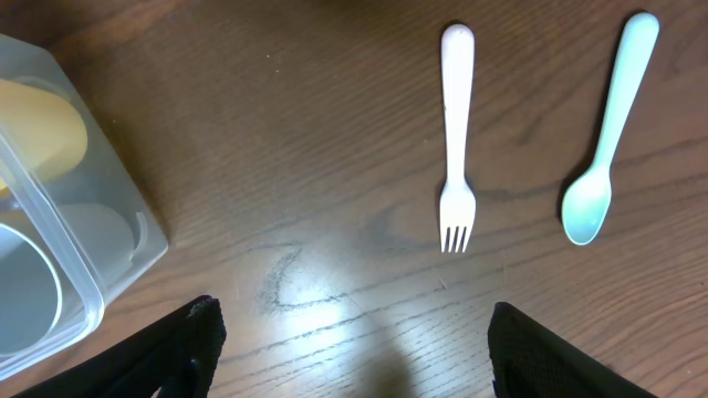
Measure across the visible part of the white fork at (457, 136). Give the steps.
True span ≈ 15.9 cm
Edge pixels: (457, 23), (457, 251)
Apparent span = 251 − 23 = 228 px
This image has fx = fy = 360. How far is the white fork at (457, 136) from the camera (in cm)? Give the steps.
Distance = focal length × true span / apparent span = 360 × 15.9 / 228 = 25.1 cm
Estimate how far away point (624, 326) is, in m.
0.284
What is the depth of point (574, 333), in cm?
28.5
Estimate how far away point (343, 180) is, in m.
0.261
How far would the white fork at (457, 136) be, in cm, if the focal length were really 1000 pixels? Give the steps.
Distance = focal length × true span / apparent span = 1000 × 15.9 / 228 = 69.7 cm
